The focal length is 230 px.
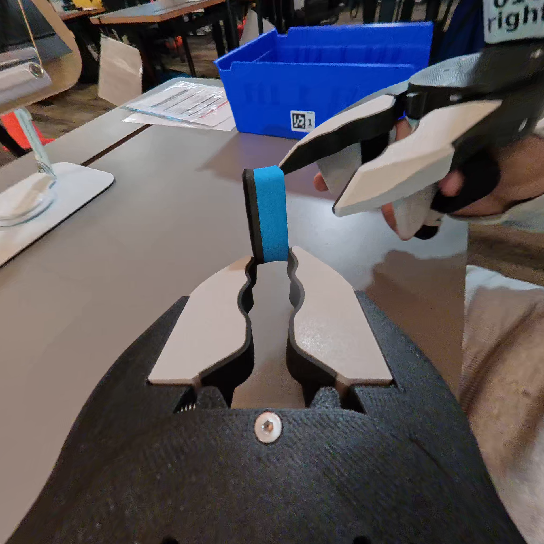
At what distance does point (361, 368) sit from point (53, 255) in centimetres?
36.7

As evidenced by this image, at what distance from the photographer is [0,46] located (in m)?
0.230

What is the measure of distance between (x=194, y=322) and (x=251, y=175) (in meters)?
0.074

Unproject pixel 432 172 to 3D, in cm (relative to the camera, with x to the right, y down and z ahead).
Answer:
(7.6, -4.7, 10.8)

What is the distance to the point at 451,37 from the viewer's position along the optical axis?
1.246 meters

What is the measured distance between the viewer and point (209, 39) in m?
4.377

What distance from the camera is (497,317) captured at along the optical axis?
25.5cm

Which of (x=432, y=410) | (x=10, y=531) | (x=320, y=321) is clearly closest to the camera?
(x=432, y=410)

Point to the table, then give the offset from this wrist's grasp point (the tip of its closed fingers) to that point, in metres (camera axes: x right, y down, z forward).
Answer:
[147, 206], offset (-0.174, -0.084, 0.177)

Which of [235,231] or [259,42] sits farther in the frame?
[259,42]

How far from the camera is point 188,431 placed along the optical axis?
4.9 cm

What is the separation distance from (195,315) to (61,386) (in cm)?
19.6

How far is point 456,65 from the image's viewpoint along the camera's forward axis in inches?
5.77

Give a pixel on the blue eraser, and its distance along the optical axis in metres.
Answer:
(271,214), 0.118 metres

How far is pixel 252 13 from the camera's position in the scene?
229.8 cm

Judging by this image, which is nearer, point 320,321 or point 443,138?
point 320,321

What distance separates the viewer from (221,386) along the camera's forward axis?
0.231 feet

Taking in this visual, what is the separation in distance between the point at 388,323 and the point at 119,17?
2.690 meters

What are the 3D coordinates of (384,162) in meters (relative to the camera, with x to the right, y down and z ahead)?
(0.054, -0.052, 0.109)
